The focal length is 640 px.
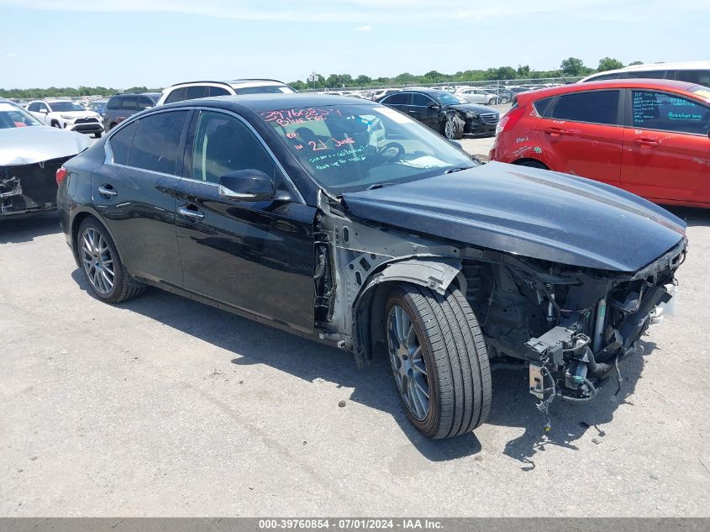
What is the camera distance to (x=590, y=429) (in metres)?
3.41

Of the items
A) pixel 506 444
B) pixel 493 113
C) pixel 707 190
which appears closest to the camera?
pixel 506 444

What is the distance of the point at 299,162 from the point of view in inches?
154

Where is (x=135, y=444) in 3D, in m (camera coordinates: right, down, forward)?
(-1.20, 0.98, 3.50)

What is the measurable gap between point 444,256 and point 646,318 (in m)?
1.12

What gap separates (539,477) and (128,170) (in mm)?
3799

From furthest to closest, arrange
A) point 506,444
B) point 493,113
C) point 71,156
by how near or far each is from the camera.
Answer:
point 493,113 > point 71,156 > point 506,444

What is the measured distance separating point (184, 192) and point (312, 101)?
44.8 inches

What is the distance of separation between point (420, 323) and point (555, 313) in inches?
26.0

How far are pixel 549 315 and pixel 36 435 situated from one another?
2.91 meters

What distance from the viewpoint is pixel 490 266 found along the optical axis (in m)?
3.34

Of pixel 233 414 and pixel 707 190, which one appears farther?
pixel 707 190

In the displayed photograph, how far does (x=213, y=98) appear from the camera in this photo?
470 centimetres

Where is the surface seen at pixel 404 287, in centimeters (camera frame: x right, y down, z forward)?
(26, 11, 329)

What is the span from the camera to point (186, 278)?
465 centimetres

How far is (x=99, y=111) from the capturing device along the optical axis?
1146 inches

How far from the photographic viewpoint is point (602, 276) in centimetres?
295

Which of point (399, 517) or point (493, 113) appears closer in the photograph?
point (399, 517)

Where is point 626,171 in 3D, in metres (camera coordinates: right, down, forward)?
(3.06, -1.06, 7.19)

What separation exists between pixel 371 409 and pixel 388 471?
23.4 inches

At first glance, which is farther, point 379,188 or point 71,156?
point 71,156

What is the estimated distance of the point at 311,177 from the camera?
3.82 metres

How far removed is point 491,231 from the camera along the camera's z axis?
3104mm
